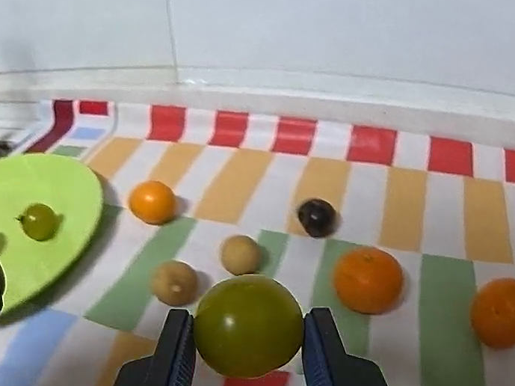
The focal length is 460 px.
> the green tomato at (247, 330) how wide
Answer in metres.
To fit around the green tomato at (247, 330), the fingers should spread 0.029 m.
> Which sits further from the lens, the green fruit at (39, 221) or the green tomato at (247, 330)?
Of the pair the green tomato at (247, 330) and the green fruit at (39, 221), the one farther out is the green fruit.
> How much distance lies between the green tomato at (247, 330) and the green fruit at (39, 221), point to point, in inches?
distance from the green tomato at (247, 330) to the green fruit at (39, 221) is roughly 10.4 in
